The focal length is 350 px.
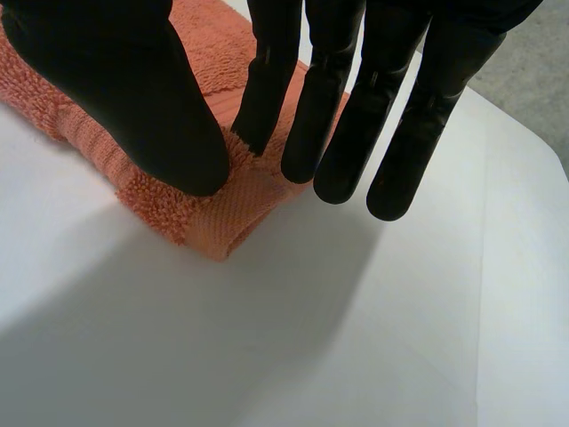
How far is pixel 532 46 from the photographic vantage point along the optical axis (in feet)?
1.644

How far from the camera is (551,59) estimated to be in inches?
19.61

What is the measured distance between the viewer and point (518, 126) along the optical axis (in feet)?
1.692

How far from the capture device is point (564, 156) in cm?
54.5

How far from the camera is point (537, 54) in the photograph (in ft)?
1.650

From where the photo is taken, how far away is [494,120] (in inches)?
19.16

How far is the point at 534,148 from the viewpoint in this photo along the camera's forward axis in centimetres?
48.2

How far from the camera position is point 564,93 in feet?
1.676

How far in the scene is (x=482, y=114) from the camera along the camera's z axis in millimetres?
483
